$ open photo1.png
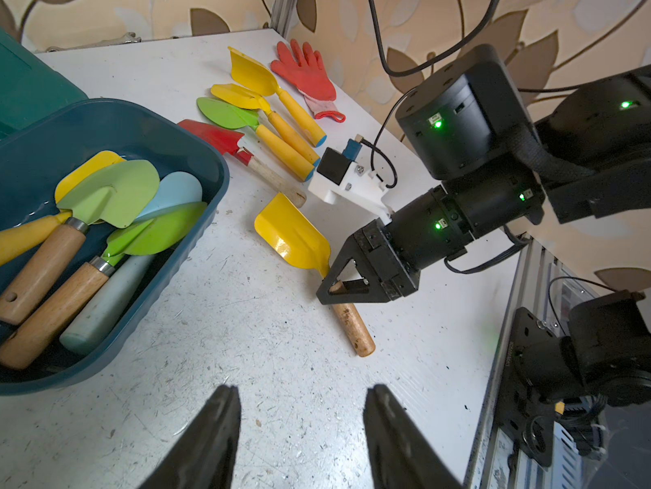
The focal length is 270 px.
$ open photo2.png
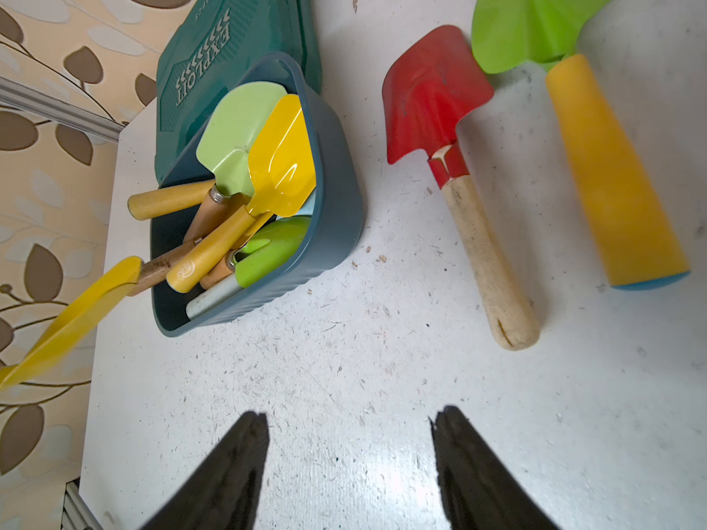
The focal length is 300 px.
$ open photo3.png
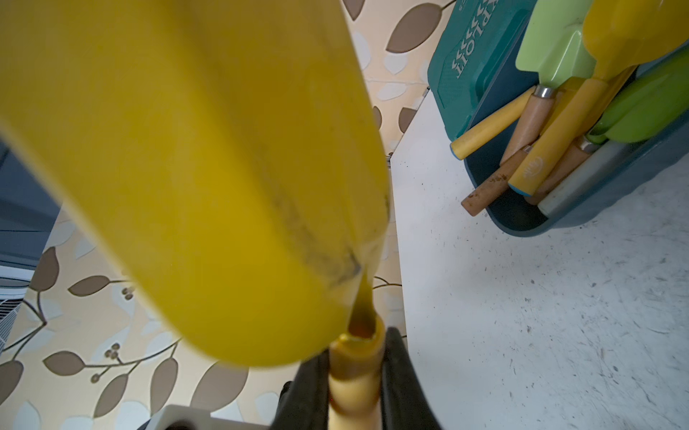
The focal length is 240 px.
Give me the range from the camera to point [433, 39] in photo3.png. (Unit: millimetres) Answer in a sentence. Point [433, 39] in photo3.png is at a depth of 497 millimeters.
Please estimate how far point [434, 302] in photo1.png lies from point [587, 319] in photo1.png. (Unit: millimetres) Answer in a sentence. The direct distance between point [434, 302] in photo1.png and point [587, 319] in photo1.png works out to 152 millimeters.
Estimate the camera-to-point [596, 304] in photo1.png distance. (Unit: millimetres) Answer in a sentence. Along the camera's viewing axis, point [596, 304] in photo1.png is 316 millimeters out.
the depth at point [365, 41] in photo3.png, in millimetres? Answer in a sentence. Point [365, 41] in photo3.png lies at roughly 502 millimeters from the camera.
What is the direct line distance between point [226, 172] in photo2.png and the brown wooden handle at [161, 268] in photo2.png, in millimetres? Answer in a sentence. The Euclidean distance from point [226, 172] in photo2.png to the brown wooden handle at [161, 268] in photo2.png measures 106 millimeters.
